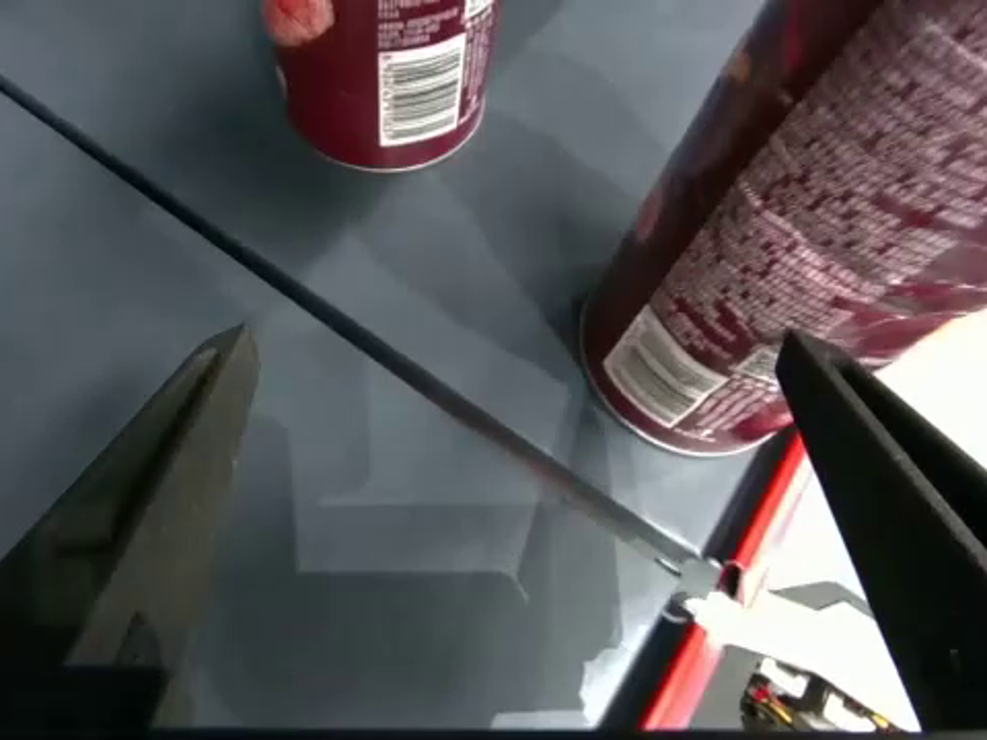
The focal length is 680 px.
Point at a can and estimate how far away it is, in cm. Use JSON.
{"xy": [383, 60], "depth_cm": 17.4}
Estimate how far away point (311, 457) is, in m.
0.181
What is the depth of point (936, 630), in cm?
8.6
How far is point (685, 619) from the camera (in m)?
0.174
